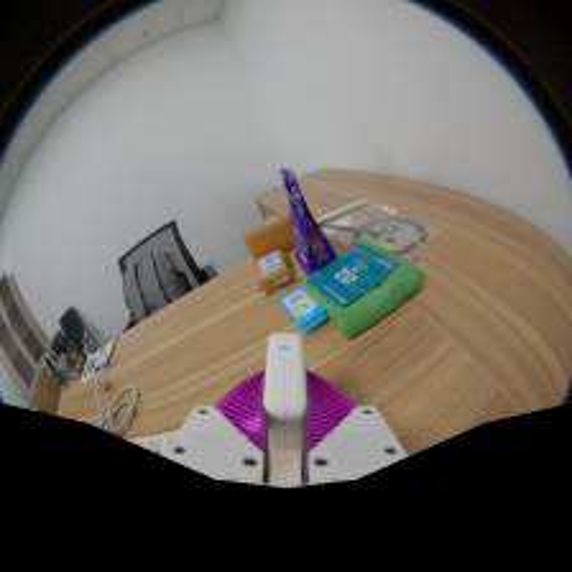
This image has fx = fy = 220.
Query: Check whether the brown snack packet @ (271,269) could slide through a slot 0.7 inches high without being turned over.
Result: no
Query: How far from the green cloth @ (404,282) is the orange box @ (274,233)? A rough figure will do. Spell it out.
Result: twelve inches
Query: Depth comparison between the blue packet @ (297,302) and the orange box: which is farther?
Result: the orange box
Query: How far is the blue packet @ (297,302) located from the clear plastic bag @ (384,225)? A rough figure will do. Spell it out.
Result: eleven inches
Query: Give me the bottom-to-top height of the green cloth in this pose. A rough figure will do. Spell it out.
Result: one inch
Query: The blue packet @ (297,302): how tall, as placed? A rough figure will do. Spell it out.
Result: one inch
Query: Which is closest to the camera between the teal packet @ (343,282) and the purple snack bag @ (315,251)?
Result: the teal packet
